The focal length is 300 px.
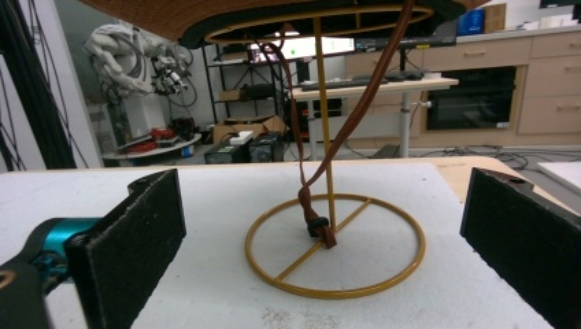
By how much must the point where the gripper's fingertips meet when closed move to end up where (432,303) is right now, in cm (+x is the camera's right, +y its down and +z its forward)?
(8.8, 8.9, 8.9)

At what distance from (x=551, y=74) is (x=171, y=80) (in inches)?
126.63

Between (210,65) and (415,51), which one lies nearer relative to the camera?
(415,51)

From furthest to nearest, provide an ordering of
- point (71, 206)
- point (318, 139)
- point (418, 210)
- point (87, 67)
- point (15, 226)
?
point (87, 67) → point (318, 139) → point (71, 206) → point (15, 226) → point (418, 210)

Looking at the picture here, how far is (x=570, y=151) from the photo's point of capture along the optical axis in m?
2.194

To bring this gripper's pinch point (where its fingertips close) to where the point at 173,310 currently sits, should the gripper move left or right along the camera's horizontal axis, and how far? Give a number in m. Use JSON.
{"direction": "left", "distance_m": 0.095}

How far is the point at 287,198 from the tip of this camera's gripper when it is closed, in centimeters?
27.5

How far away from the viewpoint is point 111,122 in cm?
294.3

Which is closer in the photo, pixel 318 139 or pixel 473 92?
pixel 318 139

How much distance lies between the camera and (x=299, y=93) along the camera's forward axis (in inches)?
58.14

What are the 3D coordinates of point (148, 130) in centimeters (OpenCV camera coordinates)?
(-144.5, -33.7, 303.0)

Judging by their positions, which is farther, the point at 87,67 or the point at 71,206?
the point at 87,67

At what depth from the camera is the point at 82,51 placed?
276.6 centimetres

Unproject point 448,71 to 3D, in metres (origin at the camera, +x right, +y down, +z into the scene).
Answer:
(1.278, -0.741, 2.387)

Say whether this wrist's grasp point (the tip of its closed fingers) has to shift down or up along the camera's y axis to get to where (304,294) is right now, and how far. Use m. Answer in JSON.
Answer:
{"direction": "down", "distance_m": 0.089}

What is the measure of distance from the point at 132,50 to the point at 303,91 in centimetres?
210.4

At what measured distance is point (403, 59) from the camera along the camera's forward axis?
1830 mm

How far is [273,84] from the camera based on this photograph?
10.070ft

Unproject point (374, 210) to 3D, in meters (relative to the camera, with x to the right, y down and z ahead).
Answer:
(0.094, 0.052, 0.332)

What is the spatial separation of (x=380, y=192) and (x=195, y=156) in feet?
9.164

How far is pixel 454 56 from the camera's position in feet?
7.500

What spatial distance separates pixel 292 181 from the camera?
435mm

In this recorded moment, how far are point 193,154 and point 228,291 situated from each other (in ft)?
9.862

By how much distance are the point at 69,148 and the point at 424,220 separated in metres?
1.571

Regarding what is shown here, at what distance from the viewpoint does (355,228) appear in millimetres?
302

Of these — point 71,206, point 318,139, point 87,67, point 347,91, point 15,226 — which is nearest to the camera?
point 15,226

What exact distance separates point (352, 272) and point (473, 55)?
2.589 m
